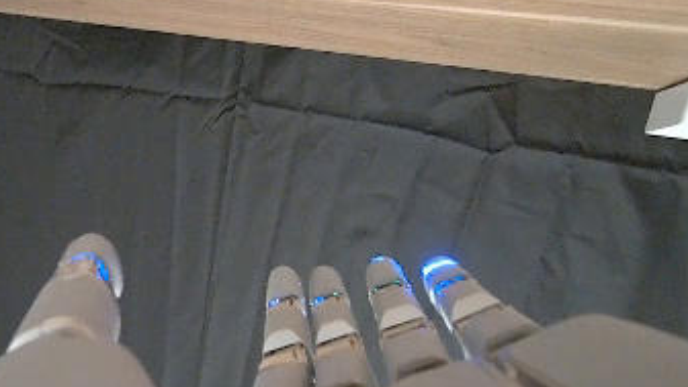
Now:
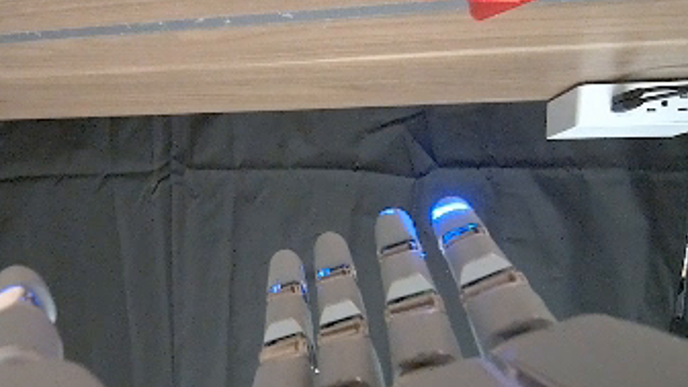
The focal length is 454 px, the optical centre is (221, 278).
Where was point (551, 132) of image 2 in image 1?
[652, 126]
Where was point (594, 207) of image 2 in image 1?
[682, 219]
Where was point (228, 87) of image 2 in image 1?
[308, 20]
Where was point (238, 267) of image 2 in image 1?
[287, 211]
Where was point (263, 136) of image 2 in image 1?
[335, 80]
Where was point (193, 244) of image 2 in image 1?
[246, 180]
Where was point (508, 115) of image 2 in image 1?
[608, 100]
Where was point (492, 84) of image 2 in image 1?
[595, 61]
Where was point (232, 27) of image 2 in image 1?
out of view
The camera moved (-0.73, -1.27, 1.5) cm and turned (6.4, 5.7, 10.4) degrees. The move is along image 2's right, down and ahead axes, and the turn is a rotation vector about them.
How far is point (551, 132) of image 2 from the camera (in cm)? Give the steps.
Match in image 1: (652, 126)
Lens distortion: small, but non-square pixels can throw off triangulation
Estimated depth: about 61.1 cm
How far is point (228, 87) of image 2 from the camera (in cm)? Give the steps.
Match in image 1: (308, 20)
Lens distortion: small, but non-square pixels can throw off triangulation
Estimated depth: about 57.0 cm
